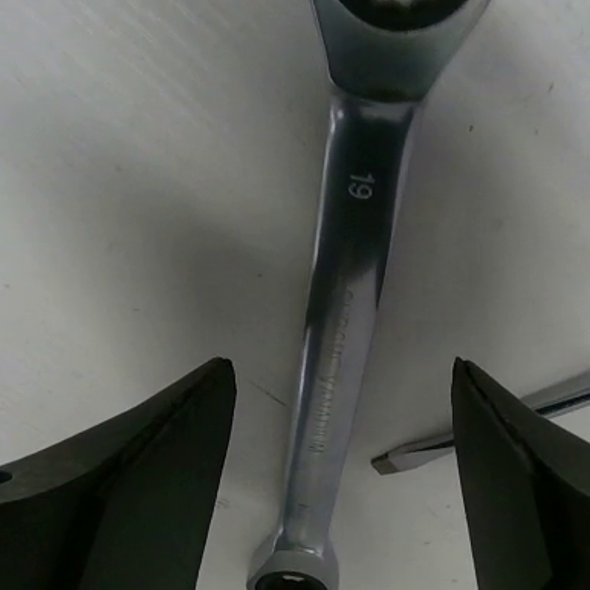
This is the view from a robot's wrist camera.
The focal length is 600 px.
Measured along the approach axis, the fingertips are short of the ratchet wrench located at 389,51 by 1.0 inches.
The lateral offset of the ratchet wrench located at 389,51 from the gripper fingertips is 0.4 inches to the right.
